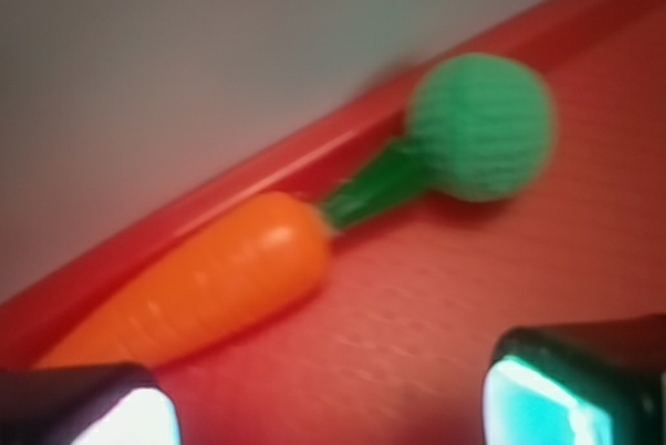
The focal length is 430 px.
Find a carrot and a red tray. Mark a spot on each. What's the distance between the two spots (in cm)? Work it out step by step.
Carrot: at (261, 257), depth ≈ 9.4 cm
Red tray: at (333, 422), depth ≈ 9.5 cm
Gap across the image ≈ 4.0 cm
Depth gap = 9.5 − 9.4 = 0.1 cm
Distance = √(gap across the image² + depth gap²) = √(4.0² + 0.1²) = 4.0 cm
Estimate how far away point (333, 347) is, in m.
0.101
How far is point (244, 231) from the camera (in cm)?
9.5
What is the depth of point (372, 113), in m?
0.109
